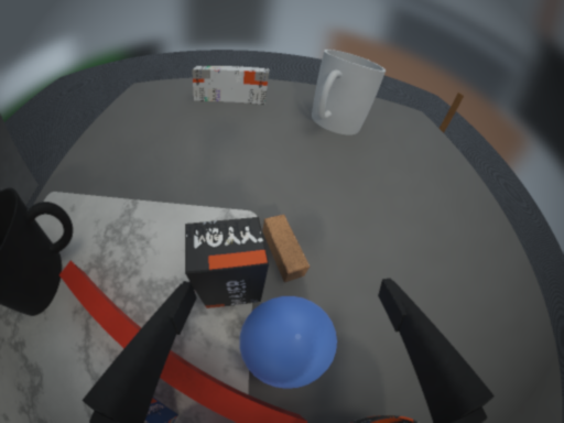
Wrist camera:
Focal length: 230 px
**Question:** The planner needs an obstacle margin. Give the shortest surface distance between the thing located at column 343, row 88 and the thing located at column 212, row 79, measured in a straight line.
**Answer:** 7.9 cm

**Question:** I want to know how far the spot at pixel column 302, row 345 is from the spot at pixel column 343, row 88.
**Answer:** 30.4 cm

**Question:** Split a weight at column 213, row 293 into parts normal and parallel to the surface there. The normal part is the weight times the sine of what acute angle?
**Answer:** 0°

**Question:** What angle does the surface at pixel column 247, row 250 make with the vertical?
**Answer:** 90°

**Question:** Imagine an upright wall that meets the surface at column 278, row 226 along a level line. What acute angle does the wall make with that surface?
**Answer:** 90°

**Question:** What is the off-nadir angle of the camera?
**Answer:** 40°

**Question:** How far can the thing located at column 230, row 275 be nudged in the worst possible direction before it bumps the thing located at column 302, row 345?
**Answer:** 0.8 cm

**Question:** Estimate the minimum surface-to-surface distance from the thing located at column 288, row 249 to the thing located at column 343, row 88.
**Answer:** 17.2 cm

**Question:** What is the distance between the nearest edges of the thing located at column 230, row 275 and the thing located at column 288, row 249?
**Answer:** 1.8 cm

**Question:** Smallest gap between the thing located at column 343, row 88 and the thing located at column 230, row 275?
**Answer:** 21.6 cm

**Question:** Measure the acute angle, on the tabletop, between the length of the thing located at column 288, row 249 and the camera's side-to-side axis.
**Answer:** 68°

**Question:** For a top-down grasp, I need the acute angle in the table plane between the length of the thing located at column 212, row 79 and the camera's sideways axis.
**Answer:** 1°

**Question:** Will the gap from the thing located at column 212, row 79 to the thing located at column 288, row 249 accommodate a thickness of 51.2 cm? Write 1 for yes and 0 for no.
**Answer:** 0

